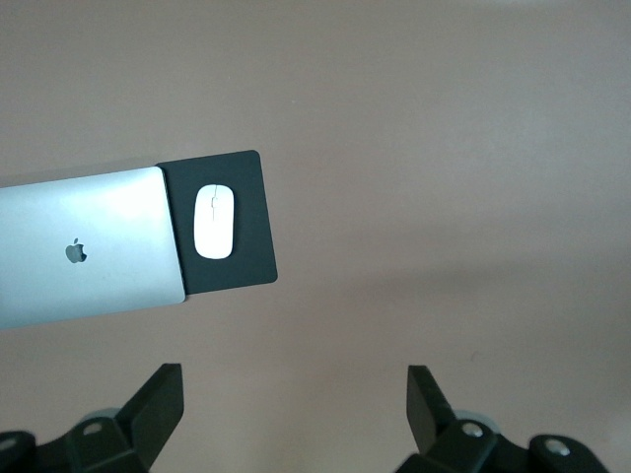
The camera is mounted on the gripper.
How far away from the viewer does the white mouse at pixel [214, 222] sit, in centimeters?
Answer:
57.2 cm
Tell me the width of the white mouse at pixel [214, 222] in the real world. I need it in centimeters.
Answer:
5.7 cm
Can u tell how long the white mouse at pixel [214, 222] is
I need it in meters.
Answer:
0.112 m
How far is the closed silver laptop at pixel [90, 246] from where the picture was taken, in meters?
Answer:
0.575 m
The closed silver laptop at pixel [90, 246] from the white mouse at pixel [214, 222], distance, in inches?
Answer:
7.6 in
